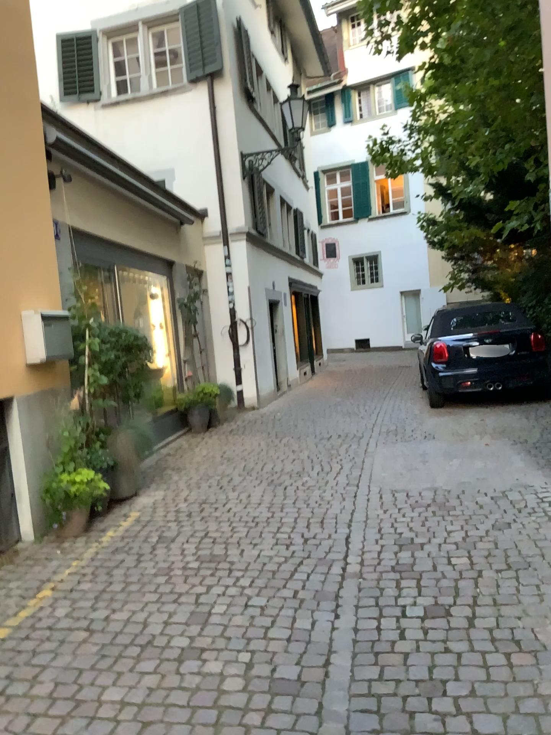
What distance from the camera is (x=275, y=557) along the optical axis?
3598mm

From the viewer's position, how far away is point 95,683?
2.42m

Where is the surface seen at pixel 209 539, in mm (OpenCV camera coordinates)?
(-420, 1168, 3977)

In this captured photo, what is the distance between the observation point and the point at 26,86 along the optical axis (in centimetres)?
439

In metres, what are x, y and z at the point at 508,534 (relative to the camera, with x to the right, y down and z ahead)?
(1.37, 1.02, 3.59)

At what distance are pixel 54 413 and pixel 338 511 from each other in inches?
84.7

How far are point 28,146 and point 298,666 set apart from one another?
3.82 m

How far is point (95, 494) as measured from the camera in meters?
4.32

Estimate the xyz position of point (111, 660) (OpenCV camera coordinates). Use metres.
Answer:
(-0.68, 1.26, 2.58)

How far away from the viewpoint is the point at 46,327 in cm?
436

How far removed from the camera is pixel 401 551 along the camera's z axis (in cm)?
352

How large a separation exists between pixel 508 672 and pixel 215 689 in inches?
42.9

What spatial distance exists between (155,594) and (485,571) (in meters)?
1.70

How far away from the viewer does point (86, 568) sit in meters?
3.62

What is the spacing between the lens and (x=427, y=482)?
487 cm

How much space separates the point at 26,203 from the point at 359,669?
3660mm

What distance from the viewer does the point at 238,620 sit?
284cm
